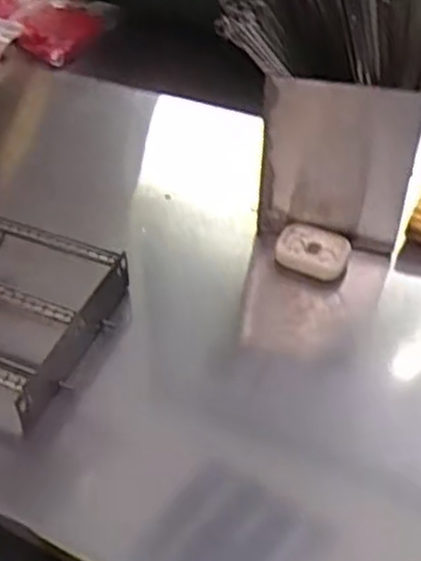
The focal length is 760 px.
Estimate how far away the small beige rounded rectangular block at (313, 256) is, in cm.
81.7
